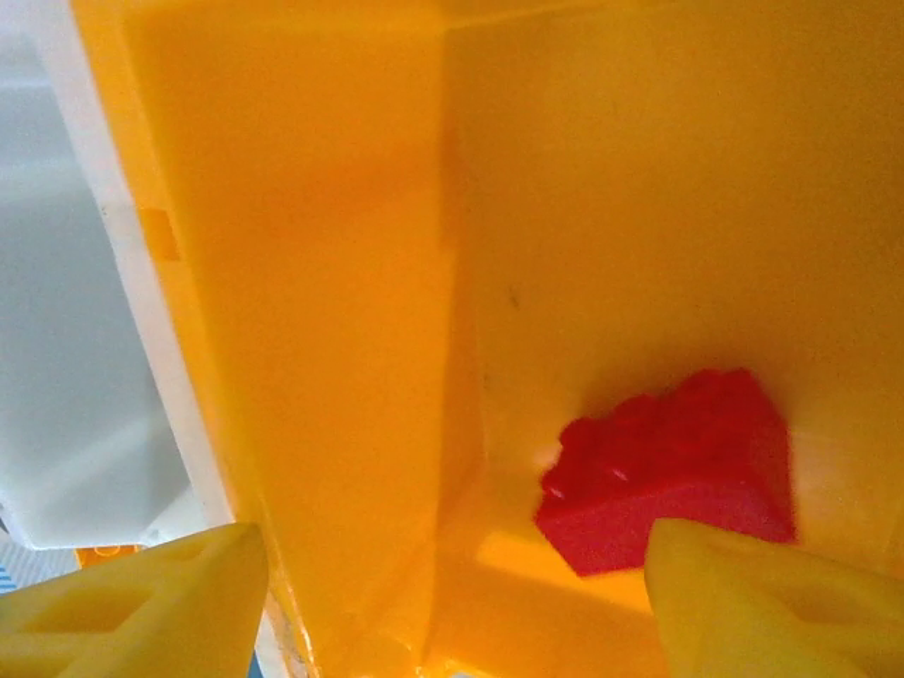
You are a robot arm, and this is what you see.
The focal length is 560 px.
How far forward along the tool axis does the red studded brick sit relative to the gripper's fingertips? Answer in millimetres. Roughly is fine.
about 16 mm
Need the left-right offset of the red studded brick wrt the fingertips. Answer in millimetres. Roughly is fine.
right by 40 mm
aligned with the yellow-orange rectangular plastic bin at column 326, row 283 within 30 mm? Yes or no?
no
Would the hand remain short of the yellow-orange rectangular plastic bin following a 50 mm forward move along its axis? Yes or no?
no
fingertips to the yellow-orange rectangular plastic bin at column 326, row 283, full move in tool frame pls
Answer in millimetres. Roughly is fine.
left by 23 mm / up by 38 mm / forward by 26 mm
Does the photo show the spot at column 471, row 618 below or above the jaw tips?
below
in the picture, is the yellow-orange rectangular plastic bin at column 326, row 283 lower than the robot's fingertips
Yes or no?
no
